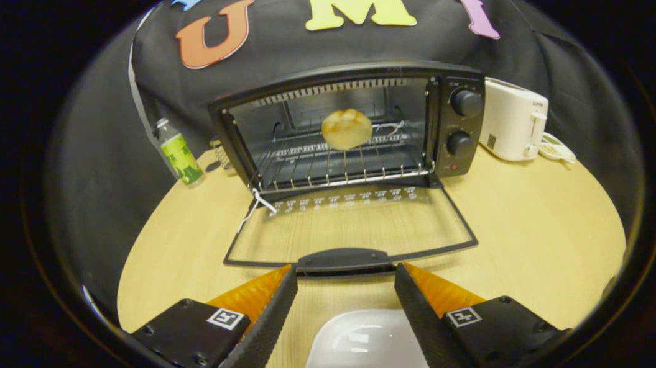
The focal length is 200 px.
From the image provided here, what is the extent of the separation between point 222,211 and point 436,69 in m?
0.390

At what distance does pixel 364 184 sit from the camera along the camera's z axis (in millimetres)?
291

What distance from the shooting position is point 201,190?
1.342 ft

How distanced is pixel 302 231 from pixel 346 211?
6.6 cm

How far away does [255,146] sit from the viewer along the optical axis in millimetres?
277

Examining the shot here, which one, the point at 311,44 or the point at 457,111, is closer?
the point at 457,111

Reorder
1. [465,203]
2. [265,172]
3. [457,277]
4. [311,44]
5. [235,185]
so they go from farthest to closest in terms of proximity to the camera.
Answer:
[311,44]
[235,185]
[265,172]
[465,203]
[457,277]

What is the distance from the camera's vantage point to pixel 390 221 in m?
0.240

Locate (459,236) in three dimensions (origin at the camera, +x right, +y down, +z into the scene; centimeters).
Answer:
(15.4, 7.0, 19.5)

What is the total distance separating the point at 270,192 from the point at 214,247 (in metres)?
0.129

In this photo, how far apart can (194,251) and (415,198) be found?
346mm

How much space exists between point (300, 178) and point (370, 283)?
18.3cm

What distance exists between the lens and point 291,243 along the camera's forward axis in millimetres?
239

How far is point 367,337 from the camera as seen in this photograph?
123 mm

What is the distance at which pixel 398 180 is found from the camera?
0.275m

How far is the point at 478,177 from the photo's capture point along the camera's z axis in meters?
0.273

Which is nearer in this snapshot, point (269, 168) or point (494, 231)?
point (494, 231)

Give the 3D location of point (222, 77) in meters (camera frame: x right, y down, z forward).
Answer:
(-0.337, -0.385, 0.492)

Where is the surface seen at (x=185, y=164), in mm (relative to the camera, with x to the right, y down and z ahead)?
(-332, -58, 387)

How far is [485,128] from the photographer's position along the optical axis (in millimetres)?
297

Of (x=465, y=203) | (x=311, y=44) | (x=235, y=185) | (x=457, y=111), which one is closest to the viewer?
(x=457, y=111)

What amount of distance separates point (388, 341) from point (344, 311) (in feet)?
0.182

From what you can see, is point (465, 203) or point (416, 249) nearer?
point (416, 249)
